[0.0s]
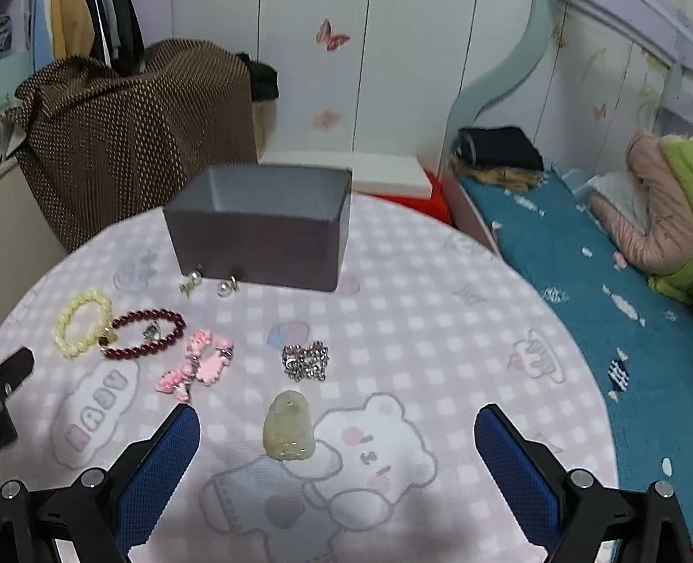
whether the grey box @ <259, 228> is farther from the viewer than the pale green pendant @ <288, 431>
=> yes
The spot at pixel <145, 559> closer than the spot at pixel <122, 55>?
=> yes
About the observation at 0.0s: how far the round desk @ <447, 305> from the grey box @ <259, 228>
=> 15.9 cm
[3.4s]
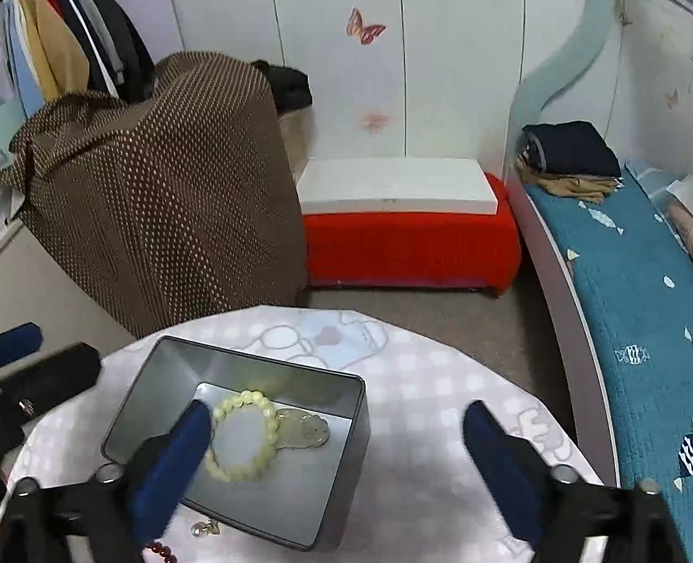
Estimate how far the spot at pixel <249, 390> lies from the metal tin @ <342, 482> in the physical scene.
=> 11.2 cm
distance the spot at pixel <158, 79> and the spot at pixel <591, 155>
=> 141.4 cm
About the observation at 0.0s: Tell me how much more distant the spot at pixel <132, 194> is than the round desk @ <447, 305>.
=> 36.4 cm
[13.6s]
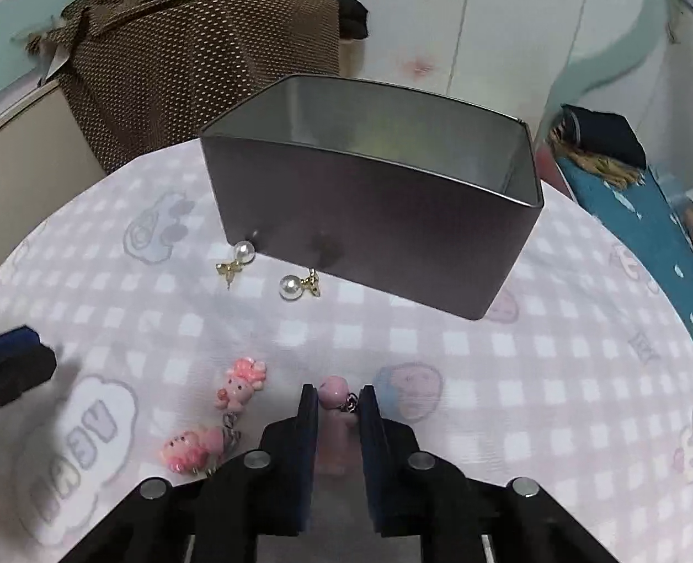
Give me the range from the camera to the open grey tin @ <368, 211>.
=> 12.9 cm
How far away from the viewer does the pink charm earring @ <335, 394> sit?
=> 12.2 cm
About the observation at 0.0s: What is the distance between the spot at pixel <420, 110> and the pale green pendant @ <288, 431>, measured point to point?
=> 134.7 cm
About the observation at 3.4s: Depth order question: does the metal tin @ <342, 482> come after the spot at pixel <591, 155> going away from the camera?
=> no
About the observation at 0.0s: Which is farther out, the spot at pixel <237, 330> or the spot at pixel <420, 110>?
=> the spot at pixel <420, 110>
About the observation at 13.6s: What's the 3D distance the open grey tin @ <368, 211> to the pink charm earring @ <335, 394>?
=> 7.0 cm
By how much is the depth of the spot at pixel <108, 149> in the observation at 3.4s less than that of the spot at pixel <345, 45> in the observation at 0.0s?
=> 62.7 cm
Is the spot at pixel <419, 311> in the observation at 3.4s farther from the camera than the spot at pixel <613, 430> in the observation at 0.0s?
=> yes
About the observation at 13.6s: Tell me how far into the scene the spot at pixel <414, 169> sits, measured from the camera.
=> 10.9 cm
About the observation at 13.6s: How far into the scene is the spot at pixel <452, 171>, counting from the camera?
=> 19.8 cm
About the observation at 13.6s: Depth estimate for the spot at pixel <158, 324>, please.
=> 14.5 cm
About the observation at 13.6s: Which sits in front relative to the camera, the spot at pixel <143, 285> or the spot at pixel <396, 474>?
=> the spot at pixel <396, 474>
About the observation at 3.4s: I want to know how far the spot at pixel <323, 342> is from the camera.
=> 26.8 cm
